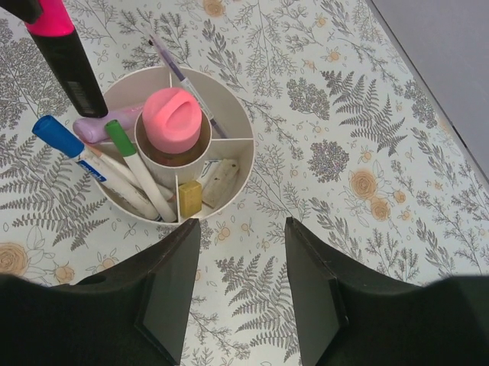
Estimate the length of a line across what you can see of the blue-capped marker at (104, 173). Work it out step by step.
Physical size ≈ 12.5 cm
Edge pixels: (37, 120), (159, 216)
Size in pixels = √((159 - 37)² + (216 - 120)²) = 155 px
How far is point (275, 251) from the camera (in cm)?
36.5
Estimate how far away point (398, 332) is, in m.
0.046
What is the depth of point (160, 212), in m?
0.275
